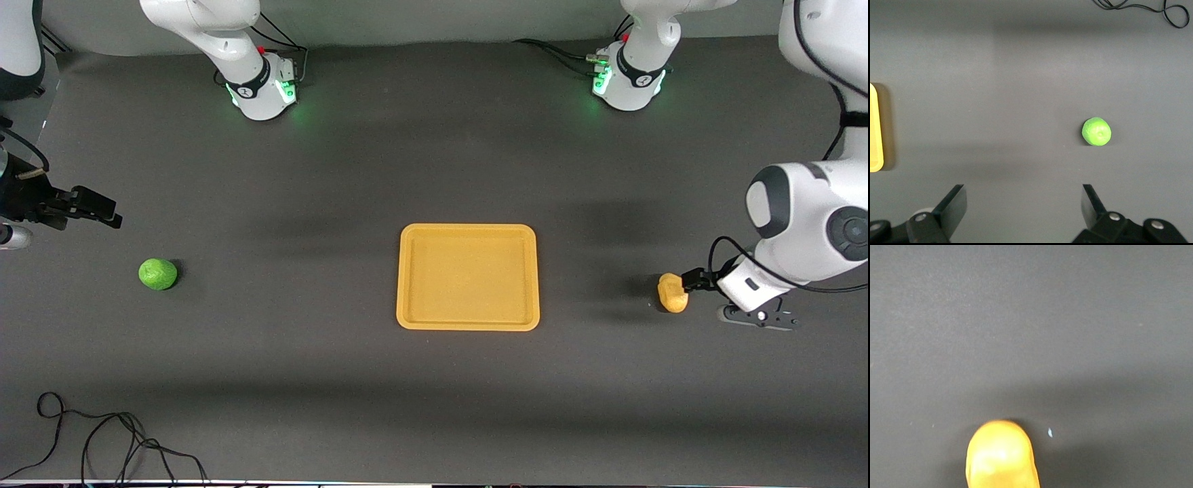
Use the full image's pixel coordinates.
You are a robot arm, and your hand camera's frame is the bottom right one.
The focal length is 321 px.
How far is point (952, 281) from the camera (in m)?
0.27
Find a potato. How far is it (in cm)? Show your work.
Position in the image: (1002, 474)
Edges: (967, 483), (1036, 469)
Size in the image = sqrt((1036 - 967)**2 + (483 - 469)**2) = 70 px
True size ~ 5.7 cm
Distance = focal length * true size / size in the image = 321 * 5.7 / 70 = 26.1 cm
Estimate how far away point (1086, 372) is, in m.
0.28
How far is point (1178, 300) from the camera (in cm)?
26.9
